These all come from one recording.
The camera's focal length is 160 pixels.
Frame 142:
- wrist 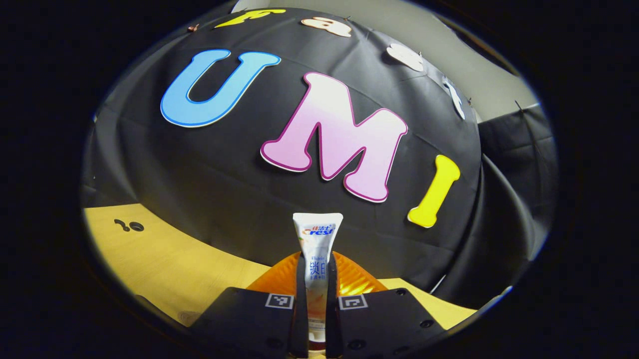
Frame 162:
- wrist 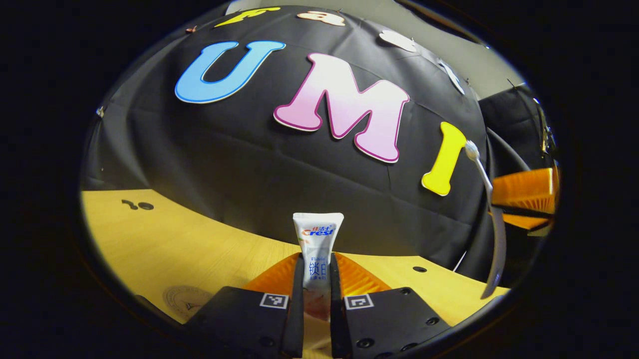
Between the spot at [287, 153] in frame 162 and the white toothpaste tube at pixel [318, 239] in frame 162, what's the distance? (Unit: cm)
30
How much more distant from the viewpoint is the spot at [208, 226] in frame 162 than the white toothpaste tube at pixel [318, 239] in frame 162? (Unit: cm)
24
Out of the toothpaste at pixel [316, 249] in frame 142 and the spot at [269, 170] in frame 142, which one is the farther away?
spot at [269, 170] in frame 142
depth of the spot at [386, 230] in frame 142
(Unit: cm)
46
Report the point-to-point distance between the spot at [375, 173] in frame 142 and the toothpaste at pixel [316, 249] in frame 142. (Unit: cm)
35
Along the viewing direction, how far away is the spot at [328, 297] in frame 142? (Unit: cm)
7
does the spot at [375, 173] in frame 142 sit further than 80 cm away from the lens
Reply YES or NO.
NO
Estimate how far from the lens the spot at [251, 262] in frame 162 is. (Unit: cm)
28
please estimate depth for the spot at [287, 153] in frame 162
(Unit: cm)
38
